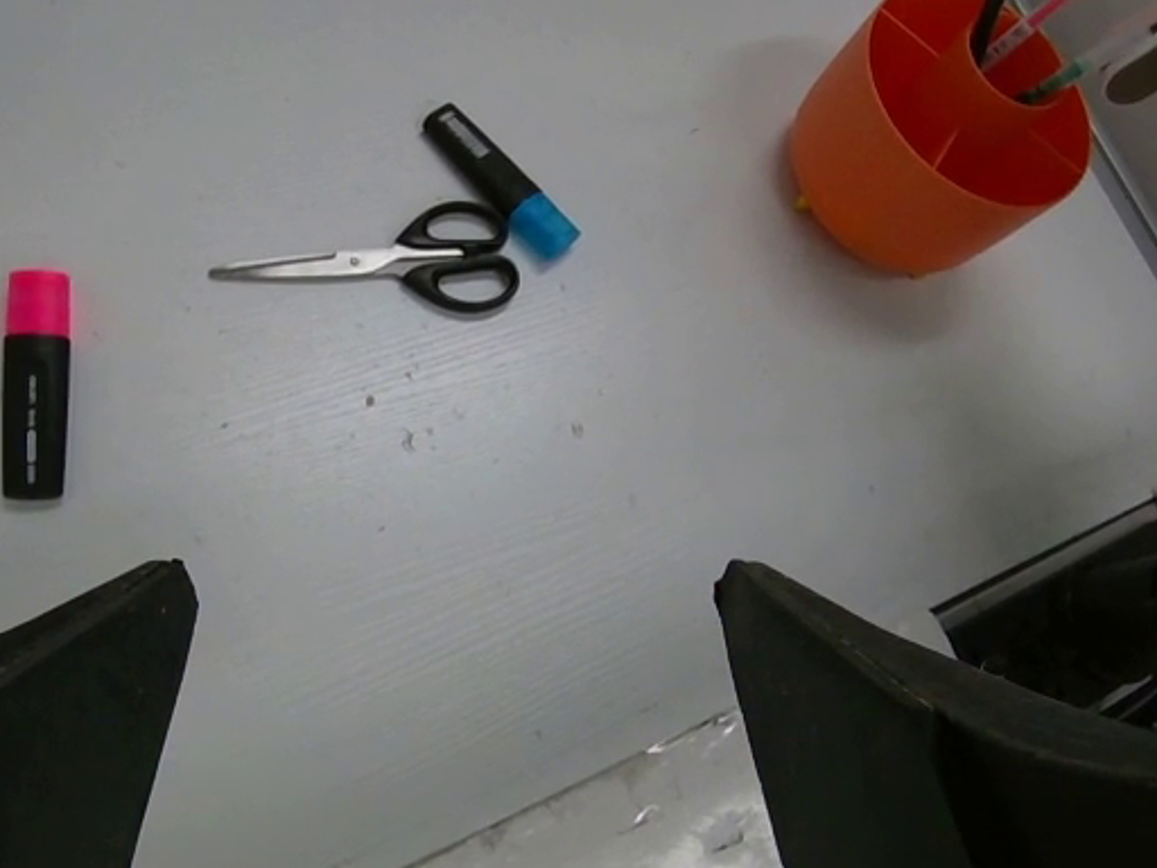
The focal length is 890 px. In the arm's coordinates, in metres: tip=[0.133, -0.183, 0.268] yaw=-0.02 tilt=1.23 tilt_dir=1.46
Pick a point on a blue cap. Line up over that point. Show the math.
Blue cap: at (536, 220)
Going straight down, the gripper lands at: (332, 706)
Gap right in the image ≈ 0.093 m
Gap up in the image ≈ 0.253 m
Image right, in the arm's axes = (cos(yaw), sin(yaw)) = (cos(-0.02), sin(-0.02)) = (1.000, -0.020)
Image up, in the arm's axes = (-sin(yaw), cos(yaw)) = (0.020, 1.000)
Move = gap right × image right + gap up × image up = 0.093 × (1.000, -0.020) + 0.253 × (0.020, 1.000) = (0.098, 0.251) m
Goal = tip + move = (0.133, -0.183) + (0.098, 0.251) = (0.231, 0.068) m
Length of the move = √(0.098² + 0.251²) = 0.269 m
Lined up already (within 0.02 m)? 0.269 ≥ 0.02, so no
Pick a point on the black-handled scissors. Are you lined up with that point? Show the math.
Black-handled scissors: at (425, 261)
Going straight down, the gripper lands at: (332, 706)
Gap right in the image ≈ 0.035 m
Gap up in the image ≈ 0.226 m
Image right, in the arm's axes = (cos(yaw), sin(yaw)) = (cos(-0.02), sin(-0.02)) = (1.000, -0.020)
Image up, in the arm's axes = (-sin(yaw), cos(yaw)) = (0.020, 1.000)
Move = gap right × image right + gap up × image up = 0.035 × (1.000, -0.020) + 0.226 × (0.020, 1.000) = (0.040, 0.225) m
Goal = tip + move = (0.133, -0.183) + (0.040, 0.225) = (0.173, 0.042) m
Length of the move = √(0.040² + 0.225²) = 0.229 m
Lined up (within 0.02 m)? 0.229 ≥ 0.02, so no
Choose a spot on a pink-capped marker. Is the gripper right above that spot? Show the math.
Pink-capped marker: at (39, 294)
Going straight down, the gripper lands at: (332, 706)
Gap right in the image ≈ -0.141 m
Gap up in the image ≈ 0.173 m
Image right, in the arm's axes = (cos(yaw), sin(yaw)) = (cos(-0.02), sin(-0.02)) = (1.000, -0.020)
Image up, in the arm's axes = (-sin(yaw), cos(yaw)) = (0.020, 1.000)
Move = gap right × image right + gap up × image up = -0.141 × (1.000, -0.020) + 0.173 × (0.020, 1.000) = (-0.138, 0.176) m
Goal = tip + move = (0.133, -0.183) + (-0.138, 0.176) = (-0.005, -0.007) m
Length of the move = √((-0.138)² + 0.176²) = 0.224 m
Lined up (within 0.02 m)? 0.224 ≥ 0.02, so no
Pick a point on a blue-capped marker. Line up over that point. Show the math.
Blue-capped marker: at (455, 136)
Going straight down, the gripper lands at: (332, 706)
Gap right in the image ≈ 0.048 m
Gap up in the image ≈ 0.300 m
Image right, in the arm's axes = (cos(yaw), sin(yaw)) = (cos(-0.02), sin(-0.02)) = (1.000, -0.020)
Image up, in the arm's axes = (-sin(yaw), cos(yaw)) = (0.020, 1.000)
Move = gap right × image right + gap up × image up = 0.048 × (1.000, -0.020) + 0.300 × (0.020, 1.000) = (0.054, 0.299) m
Goal = tip + move = (0.133, -0.183) + (0.054, 0.299) = (0.187, 0.116) m
Length of the move = √(0.054² + 0.299²) = 0.304 m
Lined up already (within 0.02 m)? 0.304 ≥ 0.02, so no
